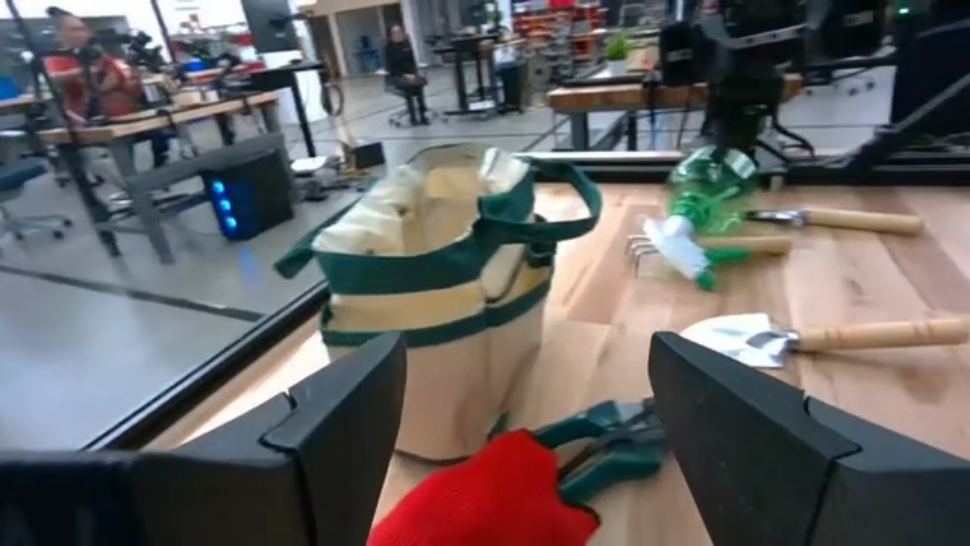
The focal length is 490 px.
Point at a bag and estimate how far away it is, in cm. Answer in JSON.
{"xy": [449, 285], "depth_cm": 24.0}
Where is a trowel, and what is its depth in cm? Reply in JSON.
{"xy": [743, 335], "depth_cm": 36.3}
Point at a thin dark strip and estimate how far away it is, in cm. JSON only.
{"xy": [206, 308], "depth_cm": 244.3}
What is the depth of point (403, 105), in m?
5.89
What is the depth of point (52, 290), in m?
2.86
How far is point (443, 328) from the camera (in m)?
0.25
